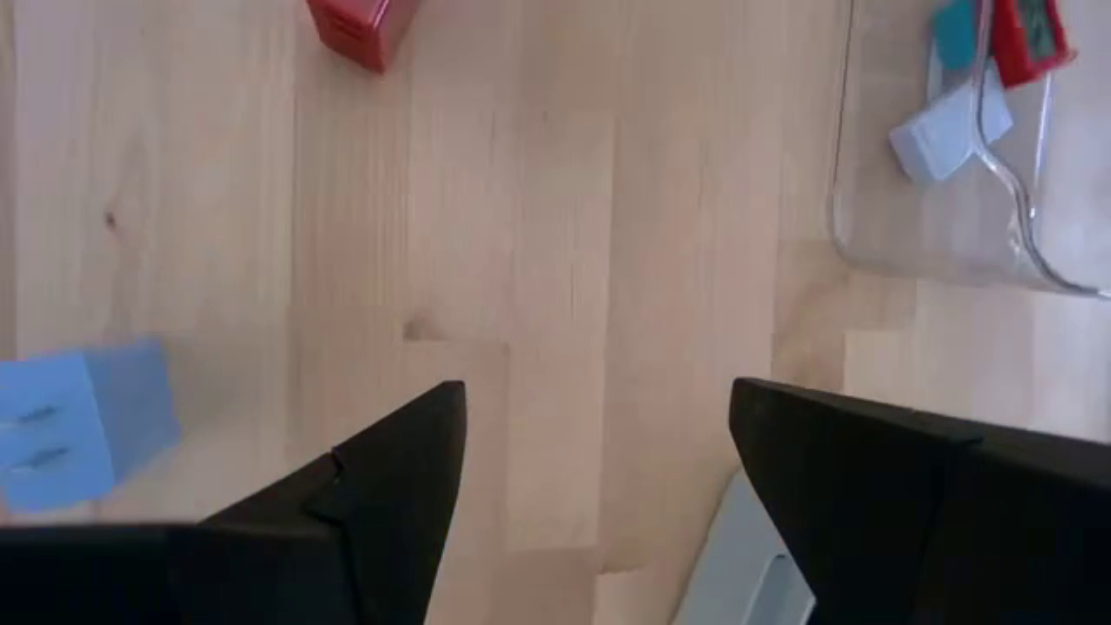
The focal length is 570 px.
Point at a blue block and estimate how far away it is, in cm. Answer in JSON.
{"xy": [78, 426], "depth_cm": 17.0}
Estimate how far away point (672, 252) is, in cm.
28.0
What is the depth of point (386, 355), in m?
0.246
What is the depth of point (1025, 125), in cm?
33.8
